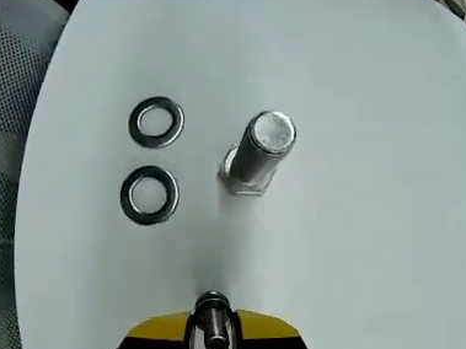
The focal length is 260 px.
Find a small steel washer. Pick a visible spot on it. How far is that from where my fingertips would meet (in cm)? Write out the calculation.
Where the fingertips would meet: pixel (223, 304), depth ≈ 12.8 cm
Small steel washer: pixel (154, 172), depth ≈ 15.3 cm
Forward = object depth - fingertip depth = 15.3 - 12.8 = 2.5 cm
Right of the fingertips ≈ -4.0 cm
Down from the fingertips ≈ -7.1 cm
Straight-line distance = √(forward² + right² + down²) = √(2.5² + (-4.0)² + (-7.1)²) = 8.5 cm
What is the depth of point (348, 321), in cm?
14.0
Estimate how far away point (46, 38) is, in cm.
17.9
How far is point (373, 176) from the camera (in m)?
0.155
